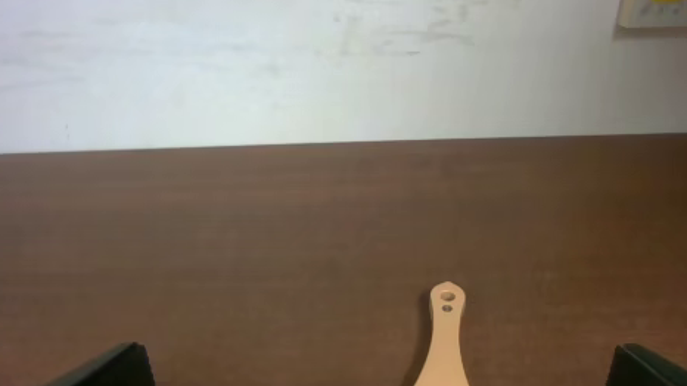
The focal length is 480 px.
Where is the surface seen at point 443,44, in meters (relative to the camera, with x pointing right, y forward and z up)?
(0.123, 0.580, 0.182)

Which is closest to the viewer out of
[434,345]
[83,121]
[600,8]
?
[434,345]

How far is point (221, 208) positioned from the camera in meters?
0.500

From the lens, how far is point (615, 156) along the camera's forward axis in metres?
0.568

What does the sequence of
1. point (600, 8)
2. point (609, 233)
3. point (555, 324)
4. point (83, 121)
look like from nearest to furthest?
point (555, 324), point (609, 233), point (600, 8), point (83, 121)

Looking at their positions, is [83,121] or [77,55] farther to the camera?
[83,121]

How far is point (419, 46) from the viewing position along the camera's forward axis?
0.582 m

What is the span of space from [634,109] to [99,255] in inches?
25.72

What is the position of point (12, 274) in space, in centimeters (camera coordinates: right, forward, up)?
(-27.6, 41.7, -6.8)

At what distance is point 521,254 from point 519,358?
0.391 feet

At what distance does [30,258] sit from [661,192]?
620mm

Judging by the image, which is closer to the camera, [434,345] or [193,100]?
[434,345]

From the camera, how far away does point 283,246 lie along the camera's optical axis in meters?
0.434

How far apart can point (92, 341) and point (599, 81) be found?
24.36 inches

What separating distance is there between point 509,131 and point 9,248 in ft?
1.876

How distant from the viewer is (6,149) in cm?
64.2

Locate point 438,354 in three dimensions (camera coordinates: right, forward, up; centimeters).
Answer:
(6.0, 29.5, -10.1)

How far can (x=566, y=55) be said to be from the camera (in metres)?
0.582

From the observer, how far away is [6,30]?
0.572 metres

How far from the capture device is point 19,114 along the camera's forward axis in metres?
0.620

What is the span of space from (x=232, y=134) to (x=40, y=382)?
14.82 inches

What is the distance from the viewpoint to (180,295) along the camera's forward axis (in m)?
0.384

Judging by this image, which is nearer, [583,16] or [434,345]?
[434,345]
